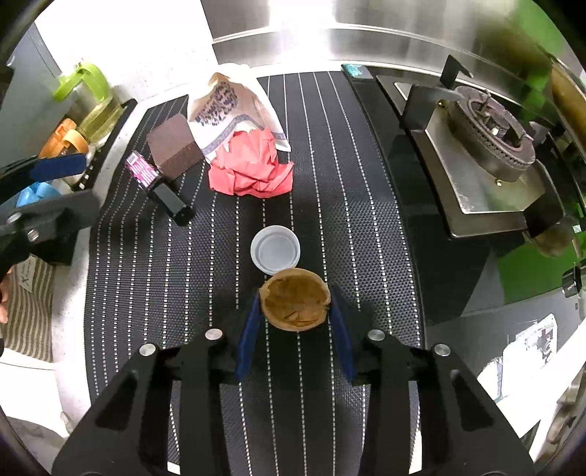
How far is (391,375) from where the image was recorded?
5.4cm

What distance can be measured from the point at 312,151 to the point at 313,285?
12.3 centimetres

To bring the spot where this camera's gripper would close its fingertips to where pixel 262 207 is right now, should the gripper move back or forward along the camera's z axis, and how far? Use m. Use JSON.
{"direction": "forward", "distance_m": 0.040}

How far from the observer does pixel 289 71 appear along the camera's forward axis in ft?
0.83

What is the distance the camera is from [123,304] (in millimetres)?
150

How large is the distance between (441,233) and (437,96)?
11.7cm

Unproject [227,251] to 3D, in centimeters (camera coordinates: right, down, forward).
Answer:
(-4.7, 1.0, 16.0)

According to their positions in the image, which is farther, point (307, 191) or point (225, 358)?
point (307, 191)

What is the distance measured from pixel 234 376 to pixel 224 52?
0.37 m

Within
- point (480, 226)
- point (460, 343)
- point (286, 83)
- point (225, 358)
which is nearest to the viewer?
point (225, 358)

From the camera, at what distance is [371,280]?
14.3cm

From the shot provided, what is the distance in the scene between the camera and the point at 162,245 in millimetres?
166

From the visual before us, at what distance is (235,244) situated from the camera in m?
0.16

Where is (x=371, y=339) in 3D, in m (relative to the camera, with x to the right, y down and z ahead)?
(0.029, 0.037, 0.072)

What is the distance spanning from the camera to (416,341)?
123 millimetres

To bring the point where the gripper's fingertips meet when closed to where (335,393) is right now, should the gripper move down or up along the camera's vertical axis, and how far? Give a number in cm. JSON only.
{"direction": "down", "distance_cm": 6.3}

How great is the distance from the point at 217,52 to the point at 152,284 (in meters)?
0.32

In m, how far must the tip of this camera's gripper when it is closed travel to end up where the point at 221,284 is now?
0.06

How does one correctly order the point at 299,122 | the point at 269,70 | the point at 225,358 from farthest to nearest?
1. the point at 269,70
2. the point at 299,122
3. the point at 225,358

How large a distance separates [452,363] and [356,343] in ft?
0.12

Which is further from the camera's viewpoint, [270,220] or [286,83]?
[286,83]

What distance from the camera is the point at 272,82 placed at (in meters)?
0.24

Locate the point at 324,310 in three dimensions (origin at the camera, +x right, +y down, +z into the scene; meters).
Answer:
(0.016, 0.037, 0.110)

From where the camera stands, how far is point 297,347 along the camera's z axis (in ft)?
0.43

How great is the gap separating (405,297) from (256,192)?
12.9 centimetres

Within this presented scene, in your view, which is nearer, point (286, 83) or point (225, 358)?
point (225, 358)

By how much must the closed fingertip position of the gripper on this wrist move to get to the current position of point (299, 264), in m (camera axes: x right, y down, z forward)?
(0.003, -0.018, 0.022)
